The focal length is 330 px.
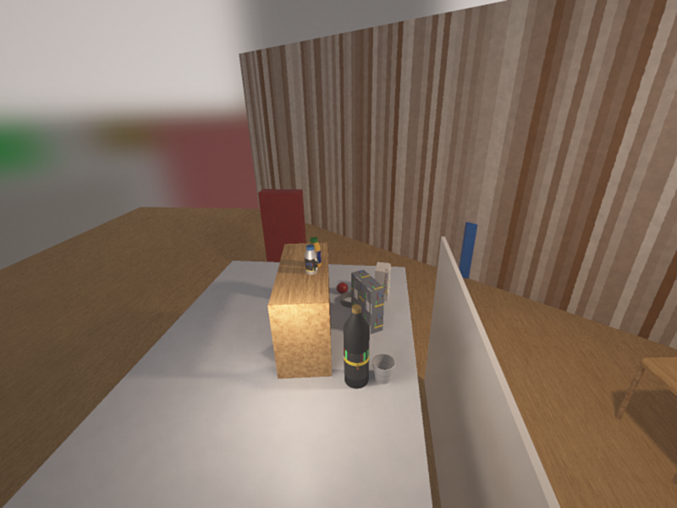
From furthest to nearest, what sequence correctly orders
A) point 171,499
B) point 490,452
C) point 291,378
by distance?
point 291,378 > point 490,452 > point 171,499

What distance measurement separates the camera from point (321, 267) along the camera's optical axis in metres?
1.305

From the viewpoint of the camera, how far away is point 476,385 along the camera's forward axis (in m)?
1.122

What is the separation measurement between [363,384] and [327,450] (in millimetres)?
256

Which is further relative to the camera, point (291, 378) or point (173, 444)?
point (291, 378)

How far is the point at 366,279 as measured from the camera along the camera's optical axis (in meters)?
1.410

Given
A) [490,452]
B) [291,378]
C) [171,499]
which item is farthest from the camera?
[291,378]

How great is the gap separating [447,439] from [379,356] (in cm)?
70.7

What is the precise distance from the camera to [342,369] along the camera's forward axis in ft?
4.062

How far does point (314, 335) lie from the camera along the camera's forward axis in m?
1.127

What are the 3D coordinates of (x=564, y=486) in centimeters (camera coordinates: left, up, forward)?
(-115.8, -119.3, 170.0)

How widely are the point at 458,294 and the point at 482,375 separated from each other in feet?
1.403

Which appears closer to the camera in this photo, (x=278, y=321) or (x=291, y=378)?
(x=278, y=321)

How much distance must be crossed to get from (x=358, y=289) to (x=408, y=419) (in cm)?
55.4

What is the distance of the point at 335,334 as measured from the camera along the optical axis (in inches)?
56.14

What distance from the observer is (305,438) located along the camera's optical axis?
0.989 metres

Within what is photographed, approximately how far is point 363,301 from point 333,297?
0.304 meters

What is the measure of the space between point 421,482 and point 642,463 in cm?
178.7

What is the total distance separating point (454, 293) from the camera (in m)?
1.492

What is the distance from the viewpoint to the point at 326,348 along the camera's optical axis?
115.3 cm

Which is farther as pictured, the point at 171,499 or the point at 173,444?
the point at 173,444

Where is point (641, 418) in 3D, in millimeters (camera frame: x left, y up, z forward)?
(-1864, -1014, 2041)

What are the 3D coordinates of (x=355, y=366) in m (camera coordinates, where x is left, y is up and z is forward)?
(-0.055, -0.376, 1.111)
